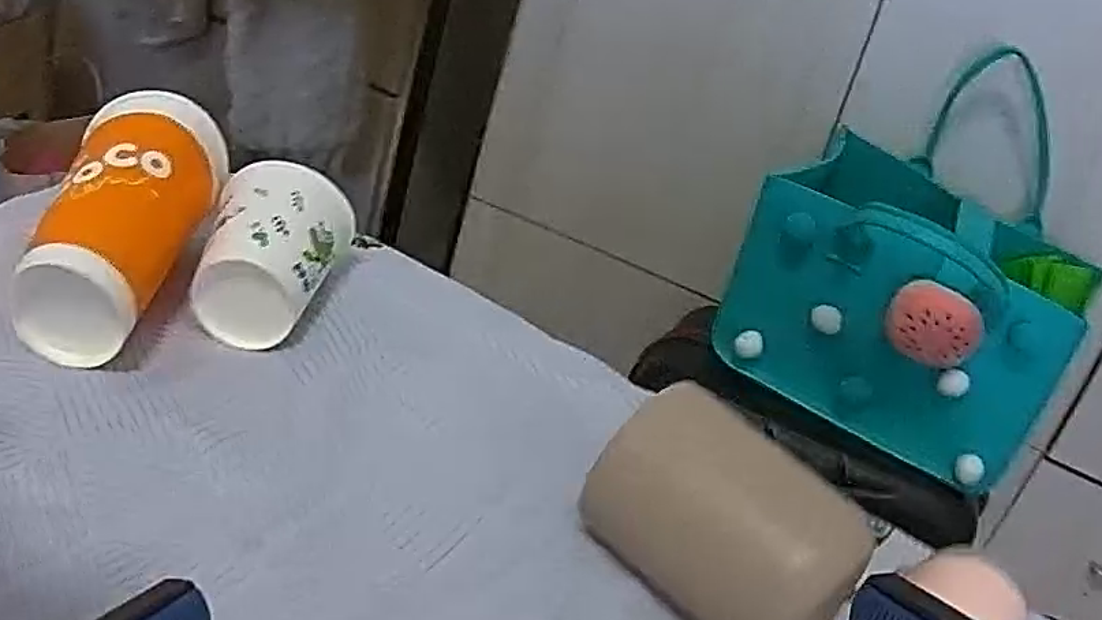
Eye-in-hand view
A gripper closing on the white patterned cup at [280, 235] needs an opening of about 59 millimetres.
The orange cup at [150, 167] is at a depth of 447 millimetres.
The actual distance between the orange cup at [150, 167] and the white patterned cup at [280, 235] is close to 71 millimetres.
